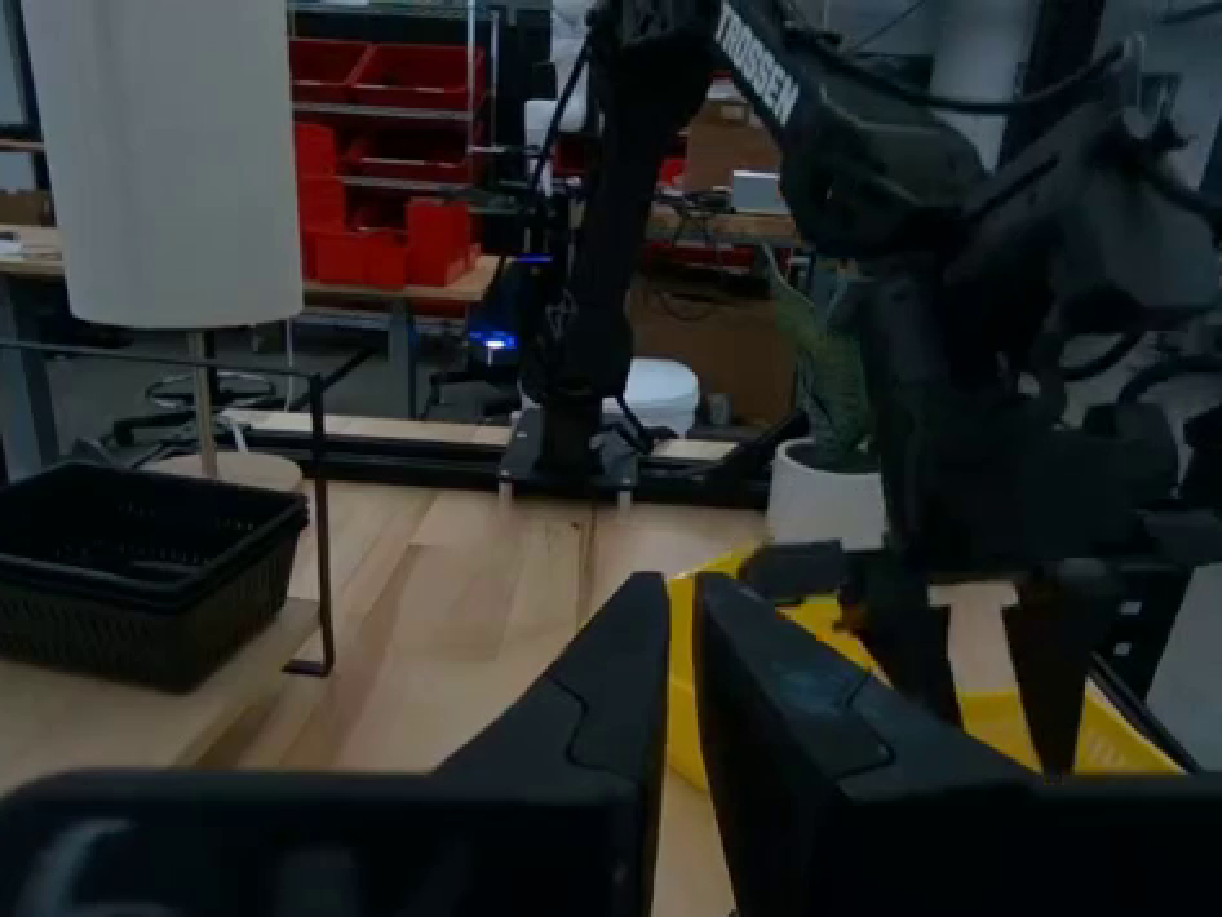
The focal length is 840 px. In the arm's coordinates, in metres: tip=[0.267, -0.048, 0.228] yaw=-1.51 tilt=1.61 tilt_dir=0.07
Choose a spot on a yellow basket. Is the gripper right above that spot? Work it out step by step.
Yellow basket: at (1112, 752)
Going straight down, the gripper lands: below the picture
Error right in the picture ≈ 0.248 m
Error up in the picture ≈ 0.248 m
Picture right, in the arm's axes = (cos(yaw), sin(yaw)) = (cos(-1.51), sin(-1.51)) = (0.061, -0.998)
Picture up, in the arm's axes = (-sin(yaw), cos(yaw)) = (0.998, 0.061)
Move = error right · picture right + error up · picture up = 0.248 · (0.061, -0.998) + 0.248 · (0.998, 0.061) = (0.263, -0.232) m
New position = tip + move = (0.267, -0.048) + (0.263, -0.232) = (0.530, -0.280) m
Length of the move = √(0.263² + (-0.232)²) = 0.351 m
Lined up (within 0.02 m)? 0.351 ≥ 0.02, so no
